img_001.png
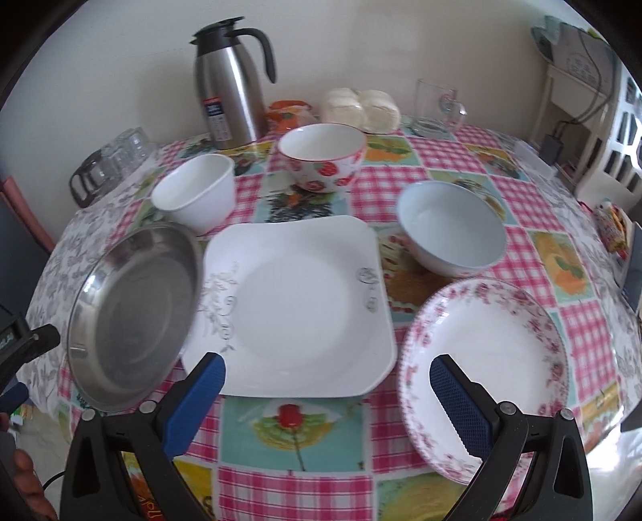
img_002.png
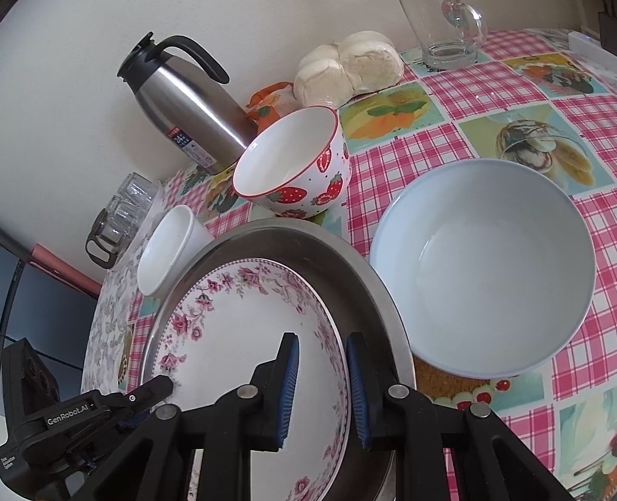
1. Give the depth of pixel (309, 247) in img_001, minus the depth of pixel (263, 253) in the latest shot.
6 cm
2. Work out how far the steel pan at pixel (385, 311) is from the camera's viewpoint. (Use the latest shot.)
around 11 cm
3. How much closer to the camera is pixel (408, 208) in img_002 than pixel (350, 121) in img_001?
23 cm
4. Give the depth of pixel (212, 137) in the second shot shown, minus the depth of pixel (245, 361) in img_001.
20 cm
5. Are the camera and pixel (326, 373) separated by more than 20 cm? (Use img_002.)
no
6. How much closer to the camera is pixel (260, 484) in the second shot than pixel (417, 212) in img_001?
11 cm
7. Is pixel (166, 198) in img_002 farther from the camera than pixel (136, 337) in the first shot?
yes
